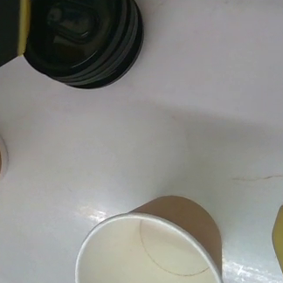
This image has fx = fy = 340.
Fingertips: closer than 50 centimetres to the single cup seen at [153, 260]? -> yes
